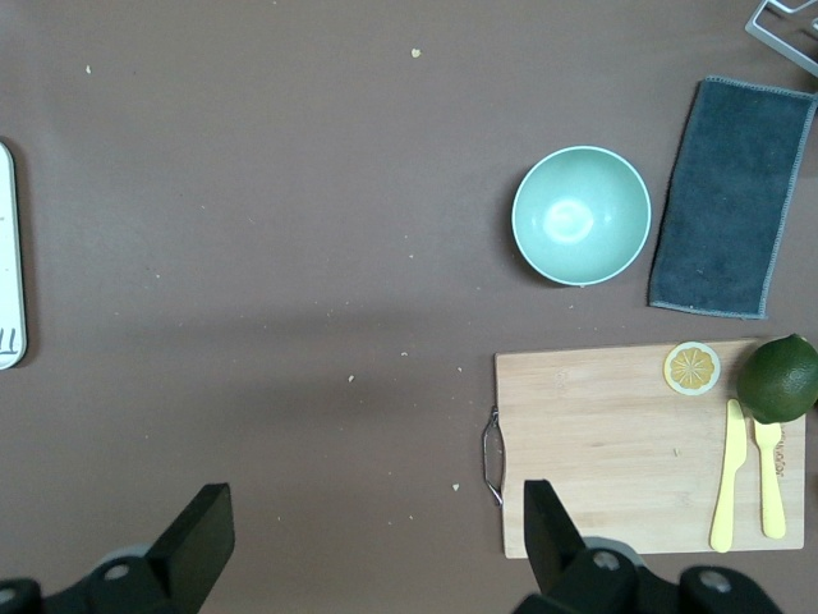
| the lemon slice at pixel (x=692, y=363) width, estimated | 5.9 cm |
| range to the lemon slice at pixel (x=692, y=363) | 52.2 cm |
